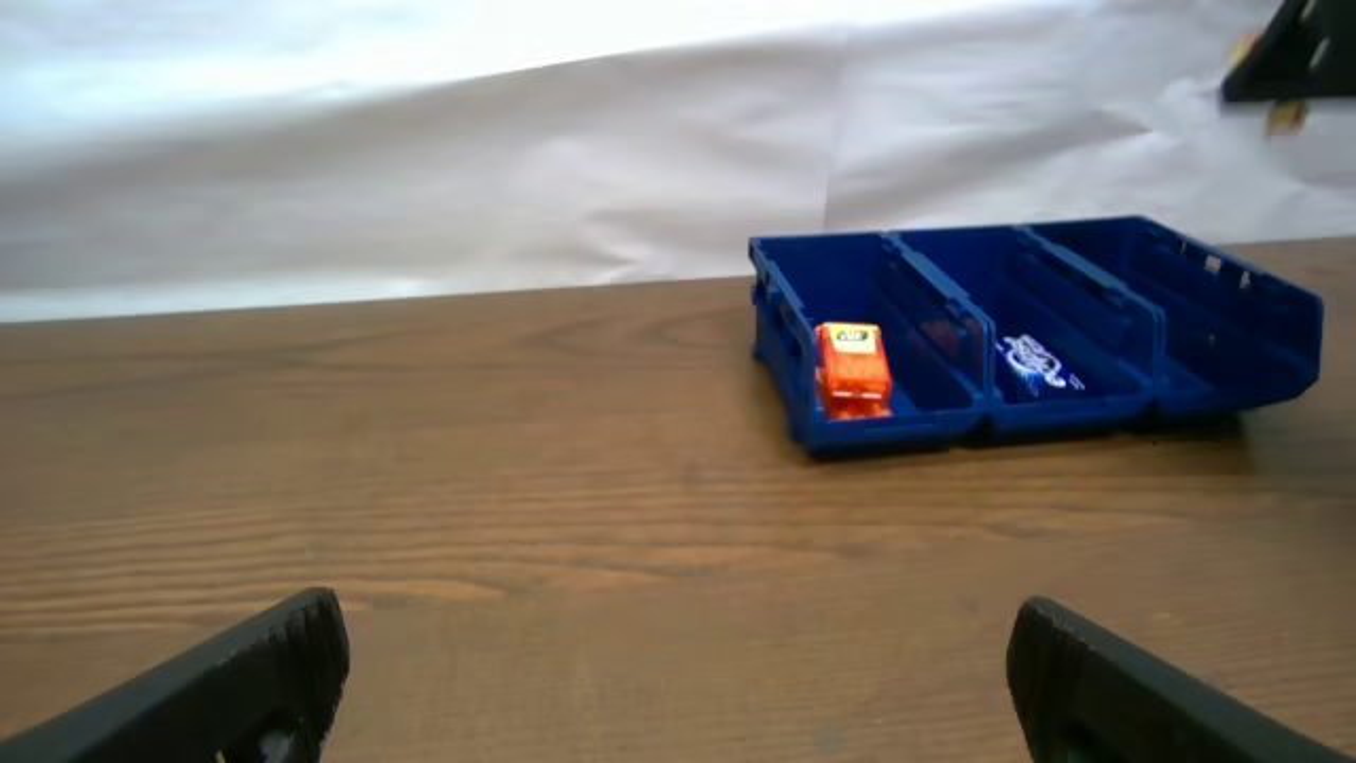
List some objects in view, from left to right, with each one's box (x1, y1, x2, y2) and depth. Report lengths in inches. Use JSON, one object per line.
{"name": "blue plastic bin", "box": [750, 233, 985, 454], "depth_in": 19.7}
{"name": "orange snack package", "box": [816, 322, 892, 420], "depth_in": 15.9}
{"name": "blue and white package", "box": [996, 335, 1087, 398], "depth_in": 16.9}
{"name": "blue plastic bin", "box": [1030, 216, 1322, 415], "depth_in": 16.8}

